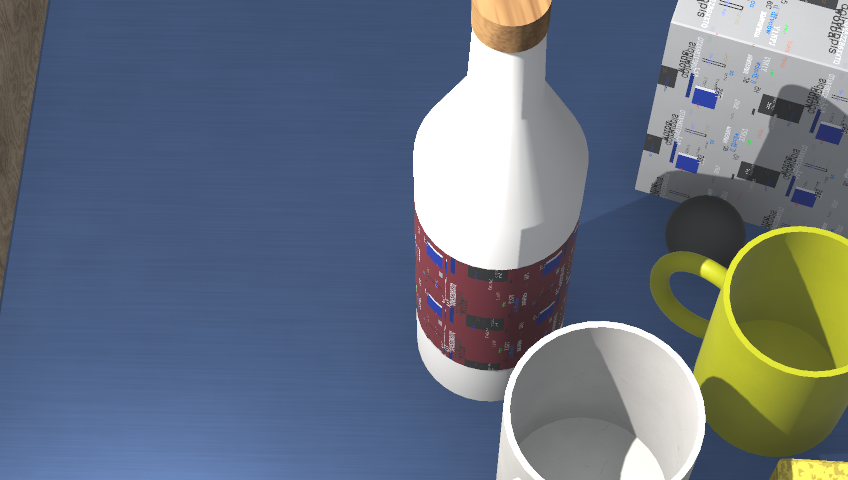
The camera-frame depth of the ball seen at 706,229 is 858 millimeters.
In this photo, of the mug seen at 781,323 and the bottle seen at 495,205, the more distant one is the mug.
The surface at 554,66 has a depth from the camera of 956 millimeters.
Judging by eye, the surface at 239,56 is 961 millimeters from the camera.
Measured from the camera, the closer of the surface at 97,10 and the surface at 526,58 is the surface at 526,58.
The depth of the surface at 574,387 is 812 millimeters.
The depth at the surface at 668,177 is 894 millimeters.
